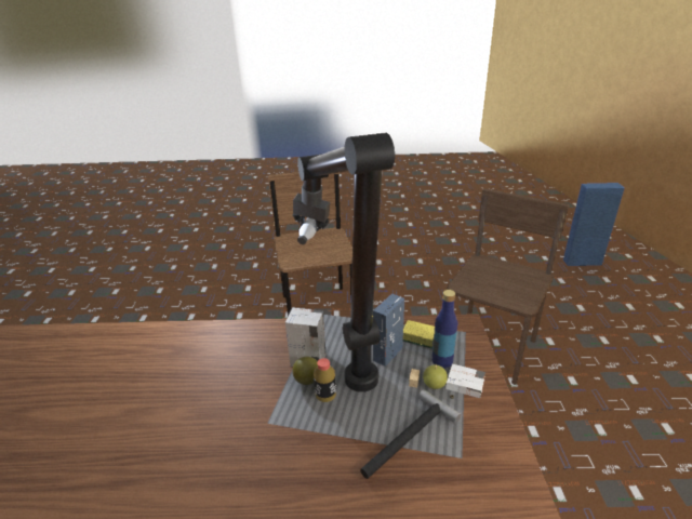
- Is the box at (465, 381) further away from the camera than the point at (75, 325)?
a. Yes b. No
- b
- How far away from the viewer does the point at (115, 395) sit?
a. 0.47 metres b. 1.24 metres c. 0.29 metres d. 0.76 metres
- b
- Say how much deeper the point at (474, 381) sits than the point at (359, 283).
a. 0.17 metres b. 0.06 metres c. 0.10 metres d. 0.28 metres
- a
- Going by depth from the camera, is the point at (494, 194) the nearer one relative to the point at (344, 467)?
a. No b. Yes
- a
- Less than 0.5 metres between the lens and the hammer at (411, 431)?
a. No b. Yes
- a
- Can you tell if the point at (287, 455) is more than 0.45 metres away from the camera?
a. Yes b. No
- a
